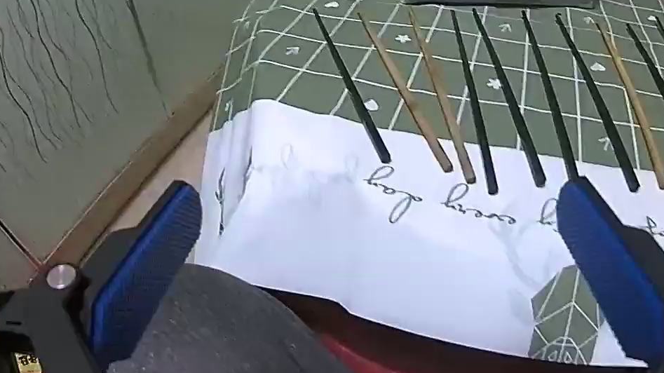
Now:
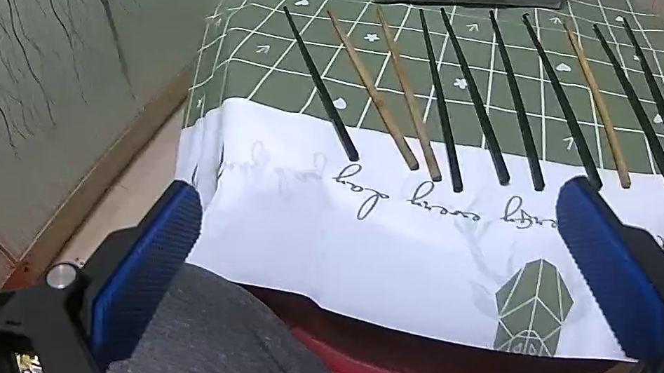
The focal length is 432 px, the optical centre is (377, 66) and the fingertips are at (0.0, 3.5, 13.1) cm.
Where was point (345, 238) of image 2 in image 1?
[376, 242]
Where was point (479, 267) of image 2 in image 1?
[515, 272]
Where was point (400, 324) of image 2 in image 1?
[431, 331]
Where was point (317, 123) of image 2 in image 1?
[348, 125]
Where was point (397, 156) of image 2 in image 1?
[431, 158]
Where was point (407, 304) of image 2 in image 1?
[439, 311]
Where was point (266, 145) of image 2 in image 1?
[296, 147]
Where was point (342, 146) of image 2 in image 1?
[374, 147]
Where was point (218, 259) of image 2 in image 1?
[246, 265]
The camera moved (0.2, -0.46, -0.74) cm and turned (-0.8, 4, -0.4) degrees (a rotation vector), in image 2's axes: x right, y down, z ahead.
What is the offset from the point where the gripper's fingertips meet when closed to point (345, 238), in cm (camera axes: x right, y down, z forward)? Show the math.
Match in image 1: (376, 242)
Lens distortion: small
Corrected for the turn = (376, 242) rotated by (0.8, -4, 0.4) degrees = (345, 235)
Shift in y = 235 - 238 = -3 px, too small to triangulate
Estimated depth ≈ 25.7 cm
Right of the camera ≈ -2.0 cm
Down from the camera ≈ 10.8 cm
From the fingertips = (right, down, depth) - fingertips = (-2.0, 10.8, 25.7) - (0.0, 3.5, 13.1) = (-2.0, 7.3, 12.6) cm
Would closing now pinch that exact spot? no
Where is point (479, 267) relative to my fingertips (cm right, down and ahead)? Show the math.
Match in image 1: (515, 272)
Lens distortion: too large to triangulate
Estimated depth ≈ 23.4 cm
Right of the camera ≈ 6.1 cm
Down from the camera ≈ 12.0 cm
From the fingertips = (right, down, depth) - fingertips = (6.1, 12.0, 23.4) - (0.0, 3.5, 13.1) = (6.1, 8.5, 10.3) cm
Would closing now pinch that exact spot? no
